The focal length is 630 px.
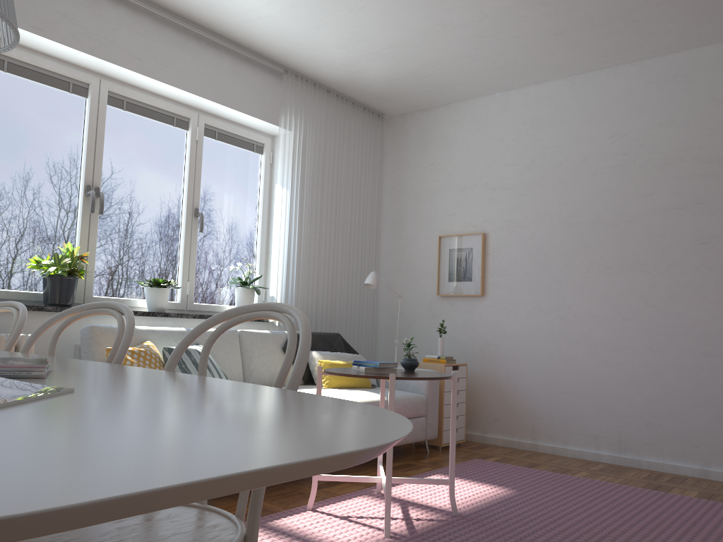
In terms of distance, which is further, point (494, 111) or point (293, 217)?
point (494, 111)

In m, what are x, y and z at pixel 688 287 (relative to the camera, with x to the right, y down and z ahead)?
(2.21, 0.04, 4.23)

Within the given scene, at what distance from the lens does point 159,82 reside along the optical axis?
4.12 m

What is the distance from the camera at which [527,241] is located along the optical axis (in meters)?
4.99

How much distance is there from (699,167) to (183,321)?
3.65 m

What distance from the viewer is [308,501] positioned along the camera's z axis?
2.96m

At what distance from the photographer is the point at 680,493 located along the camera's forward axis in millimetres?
3629

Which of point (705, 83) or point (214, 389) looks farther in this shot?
point (705, 83)

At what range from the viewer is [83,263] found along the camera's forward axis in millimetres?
3912

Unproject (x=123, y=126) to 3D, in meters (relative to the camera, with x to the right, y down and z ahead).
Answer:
(-1.59, -1.04, 4.18)

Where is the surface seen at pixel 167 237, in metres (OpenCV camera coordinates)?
(-1.37, -0.31, 4.43)

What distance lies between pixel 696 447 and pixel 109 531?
161 inches

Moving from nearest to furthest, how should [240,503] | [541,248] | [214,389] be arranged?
[214,389]
[240,503]
[541,248]

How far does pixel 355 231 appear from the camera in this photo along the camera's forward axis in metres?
5.55

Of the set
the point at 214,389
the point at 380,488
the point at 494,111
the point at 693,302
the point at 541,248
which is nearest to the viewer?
the point at 214,389

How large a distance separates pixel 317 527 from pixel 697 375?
2.85 metres

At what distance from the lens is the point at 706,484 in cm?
389

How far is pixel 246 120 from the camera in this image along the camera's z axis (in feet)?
15.8

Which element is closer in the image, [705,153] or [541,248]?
[705,153]

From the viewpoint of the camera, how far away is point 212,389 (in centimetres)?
93

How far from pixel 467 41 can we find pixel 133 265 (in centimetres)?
277

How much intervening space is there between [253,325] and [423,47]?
7.79 ft

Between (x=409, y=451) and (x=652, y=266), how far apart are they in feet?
7.12
